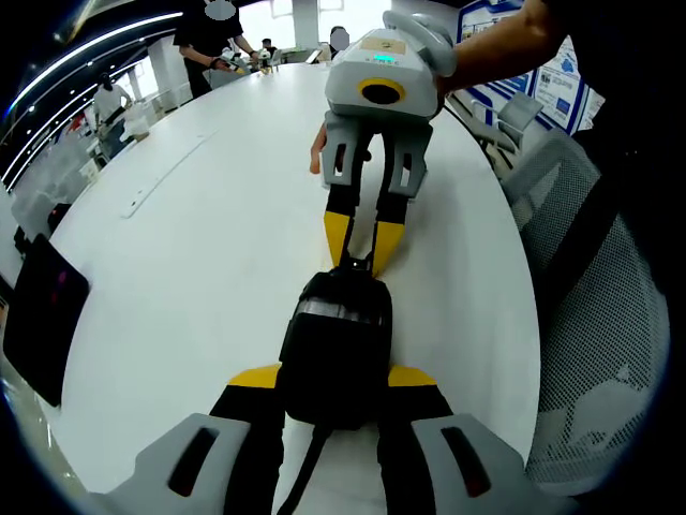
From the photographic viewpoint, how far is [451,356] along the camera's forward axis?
0.16 metres

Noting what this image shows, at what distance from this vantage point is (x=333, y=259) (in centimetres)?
18.8

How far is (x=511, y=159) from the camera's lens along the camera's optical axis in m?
1.63

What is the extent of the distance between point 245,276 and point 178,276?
8.6 cm

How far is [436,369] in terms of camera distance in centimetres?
15.6

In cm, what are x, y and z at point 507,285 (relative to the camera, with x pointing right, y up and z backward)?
(18.3, -2.7, -19.4)

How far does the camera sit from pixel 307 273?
0.20 m

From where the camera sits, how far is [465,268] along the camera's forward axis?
0.21 m

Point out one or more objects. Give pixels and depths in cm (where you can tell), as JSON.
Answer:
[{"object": "mesh chair", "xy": [600, 323]}, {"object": "tape measure", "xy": [336, 349], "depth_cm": 8.2}]

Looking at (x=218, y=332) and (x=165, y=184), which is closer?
(x=218, y=332)

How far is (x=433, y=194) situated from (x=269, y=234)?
0.685 ft

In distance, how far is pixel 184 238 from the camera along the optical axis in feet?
0.76

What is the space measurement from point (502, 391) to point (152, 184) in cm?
60.7

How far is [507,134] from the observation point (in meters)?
1.34

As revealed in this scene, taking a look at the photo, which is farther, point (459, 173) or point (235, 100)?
point (235, 100)

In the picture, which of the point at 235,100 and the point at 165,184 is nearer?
the point at 165,184

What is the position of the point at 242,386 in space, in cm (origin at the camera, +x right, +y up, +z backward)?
(-4.0, -5.2, -7.8)

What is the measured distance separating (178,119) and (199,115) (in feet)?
0.52
